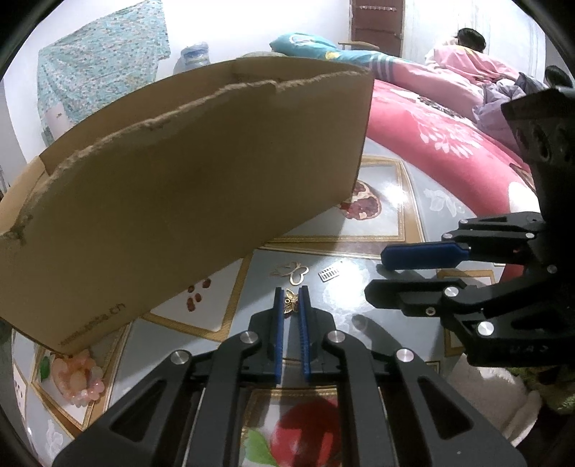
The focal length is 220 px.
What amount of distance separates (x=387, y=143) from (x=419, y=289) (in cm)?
24.7

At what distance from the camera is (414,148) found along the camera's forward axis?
0.789 feet

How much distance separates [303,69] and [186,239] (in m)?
0.17

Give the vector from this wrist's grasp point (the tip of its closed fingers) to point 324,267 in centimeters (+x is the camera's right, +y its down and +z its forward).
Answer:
(2.5, -1.8, 1.7)

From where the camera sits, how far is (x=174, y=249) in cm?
11.0

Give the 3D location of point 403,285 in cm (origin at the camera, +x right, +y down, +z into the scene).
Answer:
(5.9, 2.2, 10.0)

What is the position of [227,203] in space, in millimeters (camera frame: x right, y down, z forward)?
(-32, -21, 113)

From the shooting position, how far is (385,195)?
19.2 centimetres

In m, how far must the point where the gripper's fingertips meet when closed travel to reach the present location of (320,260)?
0.04

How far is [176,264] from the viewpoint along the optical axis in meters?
0.12

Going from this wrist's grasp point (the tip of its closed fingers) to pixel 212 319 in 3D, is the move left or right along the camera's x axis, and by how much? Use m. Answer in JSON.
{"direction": "left", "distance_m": 0.046}

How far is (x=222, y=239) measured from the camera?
130 millimetres

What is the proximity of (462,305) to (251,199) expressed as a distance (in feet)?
0.39

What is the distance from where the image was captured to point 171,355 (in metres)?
0.06

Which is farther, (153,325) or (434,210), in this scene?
(434,210)

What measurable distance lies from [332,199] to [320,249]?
0.05m

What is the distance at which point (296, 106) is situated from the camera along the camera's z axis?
9.5 centimetres

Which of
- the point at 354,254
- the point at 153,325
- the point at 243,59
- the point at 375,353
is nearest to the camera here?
the point at 375,353

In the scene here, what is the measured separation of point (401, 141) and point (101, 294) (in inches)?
13.84

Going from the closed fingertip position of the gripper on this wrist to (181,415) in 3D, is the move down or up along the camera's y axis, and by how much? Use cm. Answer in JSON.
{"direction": "down", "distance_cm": 1.7}

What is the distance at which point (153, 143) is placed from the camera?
0.220 feet

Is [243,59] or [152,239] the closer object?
[152,239]

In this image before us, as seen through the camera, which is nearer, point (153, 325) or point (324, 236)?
point (153, 325)

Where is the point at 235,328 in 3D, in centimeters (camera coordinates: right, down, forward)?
(-3.1, 5.1, 12.2)

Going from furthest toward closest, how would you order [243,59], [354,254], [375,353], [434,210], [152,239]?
[243,59] > [434,210] > [354,254] > [152,239] > [375,353]

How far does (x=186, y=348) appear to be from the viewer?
4.44 inches

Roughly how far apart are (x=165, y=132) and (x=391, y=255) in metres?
0.14
